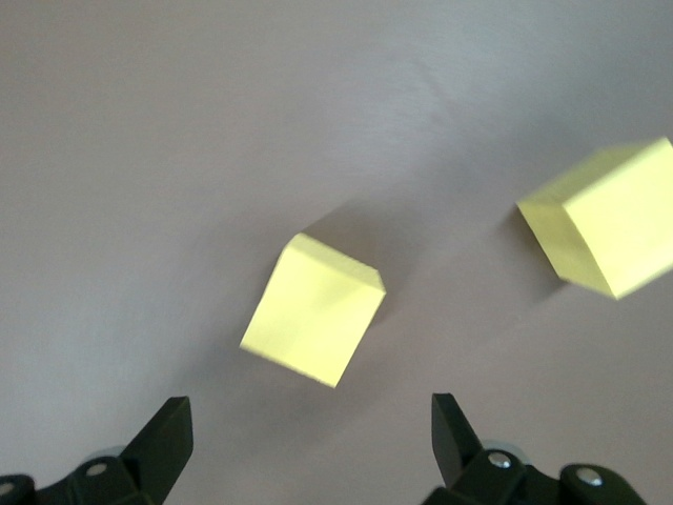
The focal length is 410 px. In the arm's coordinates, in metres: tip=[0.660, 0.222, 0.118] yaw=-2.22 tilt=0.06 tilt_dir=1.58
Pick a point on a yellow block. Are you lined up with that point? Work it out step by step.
Yellow block: pixel (321, 300)
Where the gripper would land: (323, 344)
Error right in the picture: about -0.001 m
Error up in the picture: about 0.026 m
Picture right, in the arm's axes = (cos(yaw), sin(yaw)) = (cos(-2.22), sin(-2.22)) = (-0.605, -0.797)
Picture up, in the arm's axes = (-sin(yaw), cos(yaw)) = (0.797, -0.605)
Move = error right * picture right + error up * picture up = -0.001 * (-0.605, -0.797) + 0.026 * (0.797, -0.605) = (0.021, -0.015) m
Target = tip + move = (0.660, 0.222) + (0.021, -0.015) = (0.681, 0.207) m
Distance to move = sqrt(0.021^2 + (-0.015)^2) = 0.026 m
Lined up (within 0.02 m)? 0.026 >= 0.02, so no
